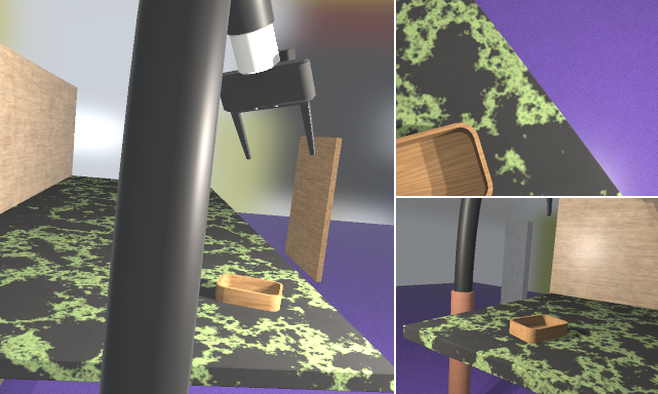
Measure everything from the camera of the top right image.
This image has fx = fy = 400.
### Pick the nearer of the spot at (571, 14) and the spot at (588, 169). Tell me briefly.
I'd say the spot at (588, 169).

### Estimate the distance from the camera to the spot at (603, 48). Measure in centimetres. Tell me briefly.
Roughly 119.0 centimetres.

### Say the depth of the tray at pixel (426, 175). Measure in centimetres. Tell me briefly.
39.7 centimetres from the camera.

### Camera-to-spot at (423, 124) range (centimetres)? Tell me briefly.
I'd estimate 41.4 centimetres.

